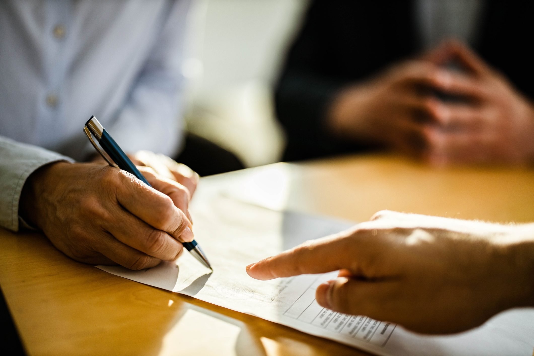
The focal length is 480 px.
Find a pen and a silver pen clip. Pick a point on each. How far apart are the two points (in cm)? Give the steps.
Pen: pixel (128, 166), depth ≈ 32.2 cm
Silver pen clip: pixel (98, 147), depth ≈ 31.8 cm
Gap in the image plane ≈ 2.2 cm
Depth gap = 32.2 − 31.8 = 0.4 cm
Distance = √(gap in the image plane² + depth gap²) = √(2.2² + 0.4²) = 2.2 cm
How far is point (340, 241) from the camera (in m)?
0.265
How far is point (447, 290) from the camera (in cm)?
24.6
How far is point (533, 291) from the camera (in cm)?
24.7
